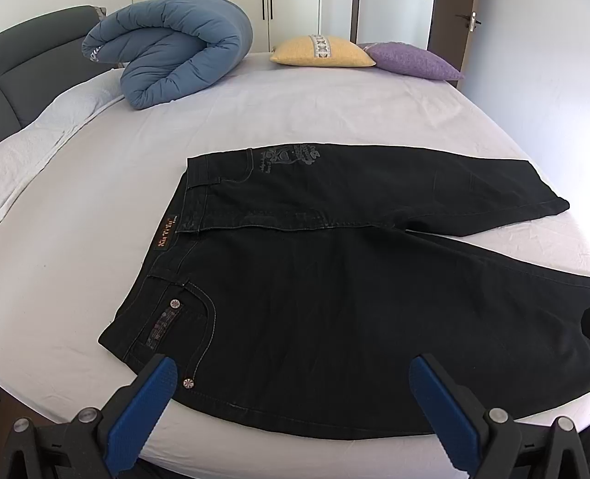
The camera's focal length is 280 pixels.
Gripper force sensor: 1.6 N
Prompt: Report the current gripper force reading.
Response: 1.6 N

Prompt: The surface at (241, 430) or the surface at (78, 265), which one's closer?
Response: surface at (241, 430)

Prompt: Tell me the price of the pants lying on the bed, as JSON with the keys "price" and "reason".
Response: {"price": null, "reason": "The price can't be told from the photo."}

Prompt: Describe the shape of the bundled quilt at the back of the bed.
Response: Loosely rolled, rounded bundle

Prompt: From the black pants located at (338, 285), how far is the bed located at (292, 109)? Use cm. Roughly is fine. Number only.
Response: 60

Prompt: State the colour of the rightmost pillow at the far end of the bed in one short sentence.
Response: The rightmost pillow is purple.

